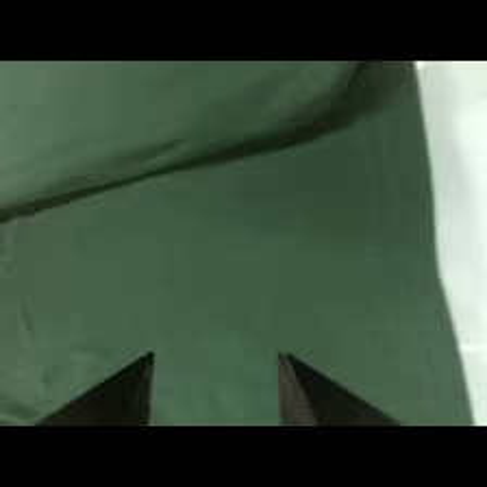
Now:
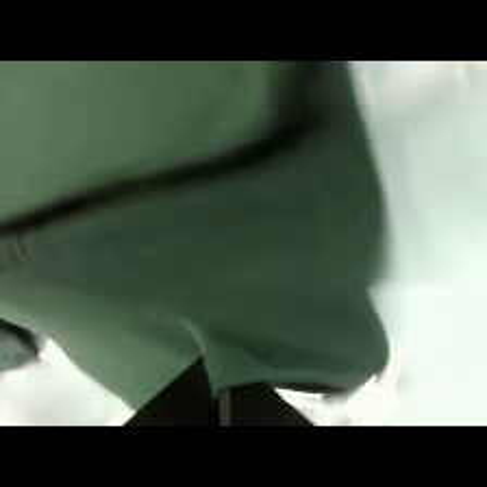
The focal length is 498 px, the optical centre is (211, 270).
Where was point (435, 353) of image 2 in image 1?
[473, 292]
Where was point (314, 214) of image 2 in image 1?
[350, 152]
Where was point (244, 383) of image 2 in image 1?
on the gripper
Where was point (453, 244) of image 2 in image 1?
out of view
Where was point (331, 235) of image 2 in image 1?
[367, 175]
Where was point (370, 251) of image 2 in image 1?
[410, 186]
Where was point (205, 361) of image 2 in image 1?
on the gripper
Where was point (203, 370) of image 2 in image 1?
on the gripper
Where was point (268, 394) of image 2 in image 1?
on the gripper
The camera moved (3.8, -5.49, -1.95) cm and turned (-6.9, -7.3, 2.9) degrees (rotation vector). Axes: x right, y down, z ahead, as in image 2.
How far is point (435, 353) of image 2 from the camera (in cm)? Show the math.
Same point in image 1: (473, 292)
Lens distortion: small
With the camera's turn undone = (473, 292) rotated by (6.9, 7.3, -2.9) degrees = (561, 215)
Shift in y = 215 − 353 = -138 px
Pixels from centre = 215 − 270 = -55 px
Depth = (focal length × move down − pixels from centre × move ahead) ÷ shift = (498 × (-5.49) − (-55) × (-1.95)) ÷ (-138) = (-2734.02 − 107.25) ÷ (-138) = -2841.27 ÷ (-138) = 20.6 cm
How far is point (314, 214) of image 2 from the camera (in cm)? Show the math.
Same point in image 1: (350, 152)
Lens distortion: small
With the camera's turn undone = (350, 152) rotated by (6.9, 7.3, -2.9) degrees = (420, 70)
Shift in y = 70 − 214 = -144 px
Pixels from centre = 70 − 270 = -200 px
Depth = (focal length × move down − pixels from centre × move ahead) ÷ shift = (498 × (-5.49) − (-200) × (-1.95)) ÷ (-144) = (-2734.02 − 390) ÷ (-144) = -3124.02 ÷ (-144) = 21.7 cm
